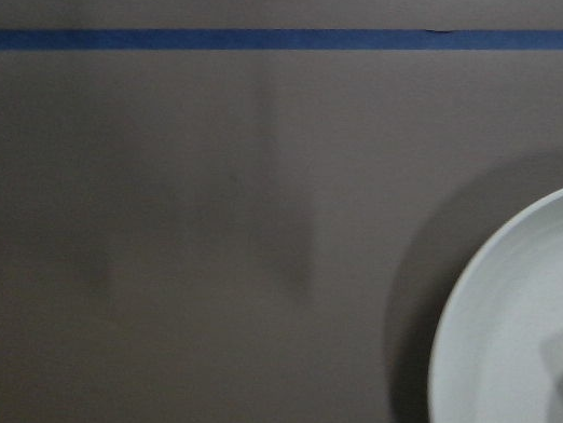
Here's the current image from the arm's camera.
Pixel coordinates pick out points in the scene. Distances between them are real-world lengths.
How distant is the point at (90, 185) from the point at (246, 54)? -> About 9.9 centimeters apart.
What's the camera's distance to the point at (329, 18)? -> Estimated at 24.5 centimeters.
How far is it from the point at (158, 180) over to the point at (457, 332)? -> The distance is about 15.8 centimeters.
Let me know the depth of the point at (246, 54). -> The camera is 24.4 centimeters from the point at (246, 54).
